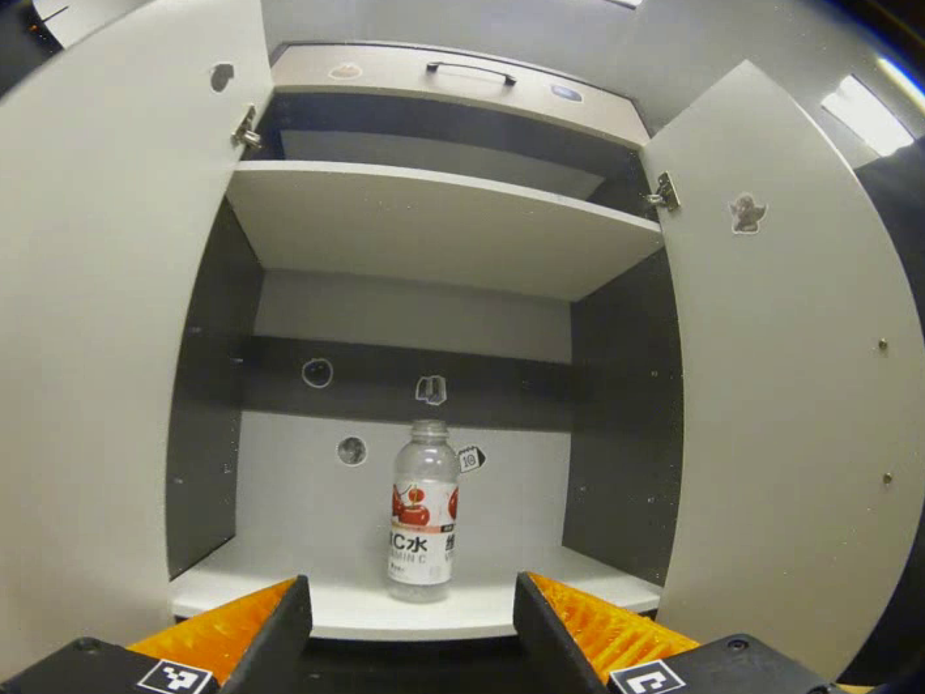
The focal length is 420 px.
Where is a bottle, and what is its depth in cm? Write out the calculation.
Location: (426, 463)
Endpoints: (392, 508), (456, 512)
Span in the image = √((456 - 392)² + (512 - 508)²) = 64 px
True span ≈ 5.6 cm
Depth = focal length × true span / span in the image = 420 × 5.6 / 64 = 36.8 cm
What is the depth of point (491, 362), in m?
0.56
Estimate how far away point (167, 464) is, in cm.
26.6
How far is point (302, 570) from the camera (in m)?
0.40
